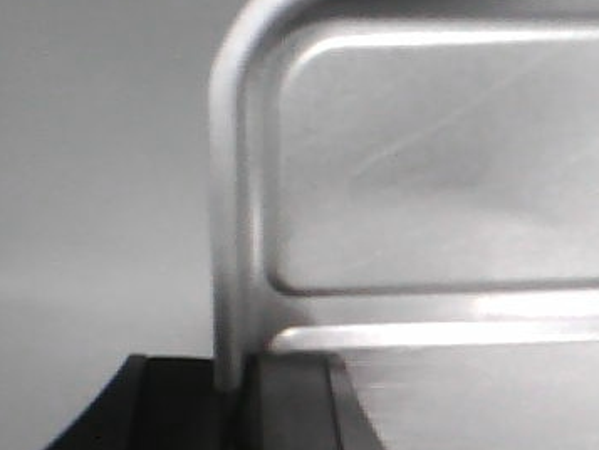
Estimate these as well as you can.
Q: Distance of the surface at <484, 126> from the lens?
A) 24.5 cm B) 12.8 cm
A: B
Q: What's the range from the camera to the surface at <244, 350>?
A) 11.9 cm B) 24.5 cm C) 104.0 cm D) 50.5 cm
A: A
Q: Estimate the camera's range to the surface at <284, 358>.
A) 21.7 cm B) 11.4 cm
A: B
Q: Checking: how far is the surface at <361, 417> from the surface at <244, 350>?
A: 2.5 cm
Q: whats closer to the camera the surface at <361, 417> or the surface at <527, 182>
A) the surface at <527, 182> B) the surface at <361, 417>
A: B
